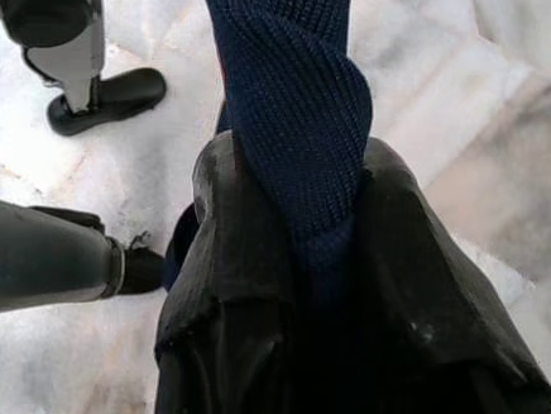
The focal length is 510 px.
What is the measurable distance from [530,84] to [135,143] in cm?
64.7

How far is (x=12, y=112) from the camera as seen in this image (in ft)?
2.540

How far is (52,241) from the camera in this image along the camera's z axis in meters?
0.380

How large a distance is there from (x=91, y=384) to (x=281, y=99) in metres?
0.795

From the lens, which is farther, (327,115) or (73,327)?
(73,327)

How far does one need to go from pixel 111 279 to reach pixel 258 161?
460mm

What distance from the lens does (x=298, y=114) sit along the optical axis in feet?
0.210

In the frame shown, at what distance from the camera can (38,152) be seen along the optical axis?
77.3 cm

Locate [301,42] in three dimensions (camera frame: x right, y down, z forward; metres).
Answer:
(0.003, -0.020, 0.063)

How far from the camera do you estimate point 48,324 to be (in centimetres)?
75.7

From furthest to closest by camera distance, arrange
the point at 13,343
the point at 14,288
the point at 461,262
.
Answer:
the point at 13,343
the point at 14,288
the point at 461,262

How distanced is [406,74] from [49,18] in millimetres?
588

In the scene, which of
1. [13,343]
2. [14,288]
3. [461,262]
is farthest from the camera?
[13,343]

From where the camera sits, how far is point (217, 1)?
0.219 ft

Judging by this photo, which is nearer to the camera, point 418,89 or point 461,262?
point 461,262

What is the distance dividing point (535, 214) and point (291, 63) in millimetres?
876

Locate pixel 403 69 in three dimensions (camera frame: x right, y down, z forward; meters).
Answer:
(0.208, -0.224, 0.845)

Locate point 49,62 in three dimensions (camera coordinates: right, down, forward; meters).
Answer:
(-0.213, -0.136, 0.478)

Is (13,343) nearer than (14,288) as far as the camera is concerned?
No

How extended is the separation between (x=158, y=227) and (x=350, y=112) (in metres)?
0.740

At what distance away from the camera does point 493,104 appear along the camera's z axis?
85.2cm

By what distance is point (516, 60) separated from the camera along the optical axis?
0.864 metres

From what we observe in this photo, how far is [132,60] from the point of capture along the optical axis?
2.606 ft
